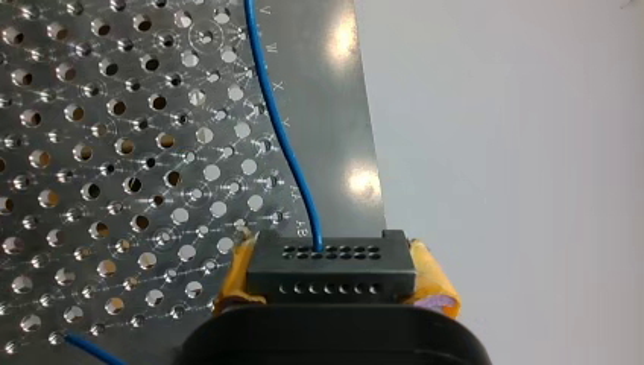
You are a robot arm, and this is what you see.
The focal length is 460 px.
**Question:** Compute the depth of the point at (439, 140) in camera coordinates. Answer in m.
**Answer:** 0.29m

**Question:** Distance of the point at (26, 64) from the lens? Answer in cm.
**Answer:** 22cm

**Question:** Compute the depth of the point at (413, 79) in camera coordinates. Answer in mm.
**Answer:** 280mm

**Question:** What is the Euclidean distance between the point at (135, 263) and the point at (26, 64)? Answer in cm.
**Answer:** 11cm

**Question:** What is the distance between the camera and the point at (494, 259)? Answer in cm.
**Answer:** 30cm

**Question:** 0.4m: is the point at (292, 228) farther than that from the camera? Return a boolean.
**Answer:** False

